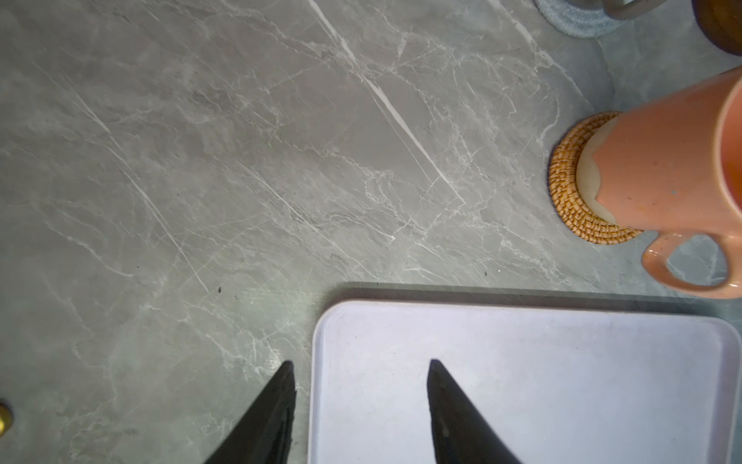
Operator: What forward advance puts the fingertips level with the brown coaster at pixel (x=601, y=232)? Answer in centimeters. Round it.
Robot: approximately 14cm
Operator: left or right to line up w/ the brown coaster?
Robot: right
